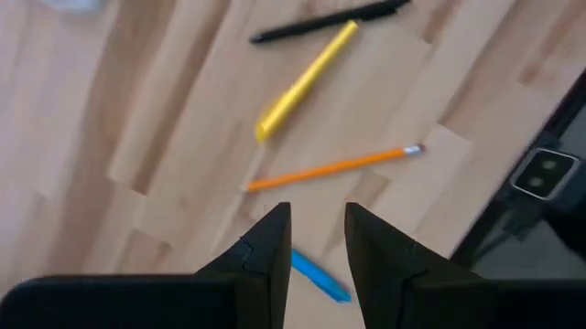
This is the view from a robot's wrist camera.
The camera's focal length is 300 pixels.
From the yellow pencil at (271, 120), the spot where the black pen at (349, 15) is lies, in the camera's frame, 3 inches to the right, 4 inches up and 1 inch back.
The translation of the black pen at (349, 15) that puts it where the blue pen at (302, 264) is, in camera coordinates, is 2 inches to the left, 9 inches down and 2 inches forward.
